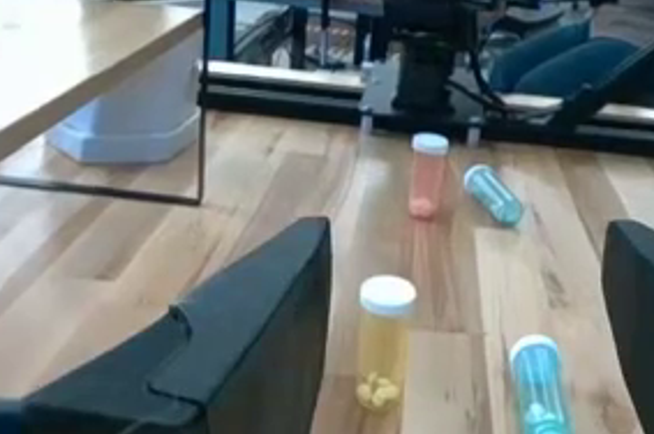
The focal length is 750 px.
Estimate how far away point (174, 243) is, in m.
0.498
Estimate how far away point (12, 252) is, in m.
0.464
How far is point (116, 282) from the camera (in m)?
0.445
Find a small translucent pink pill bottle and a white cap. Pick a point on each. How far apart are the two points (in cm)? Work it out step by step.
Small translucent pink pill bottle: pixel (433, 146), depth: about 55.6 cm
White cap: pixel (387, 294), depth: about 34.9 cm
Difference in the image plane: about 6.9 cm
Depth difference = 55.6 - 34.9 = 20.7 cm
Total distance = sqrt(difference in the image plane^2 + depth difference^2) = sqrt(6.9^2 + 20.7^2) = 21.8 cm
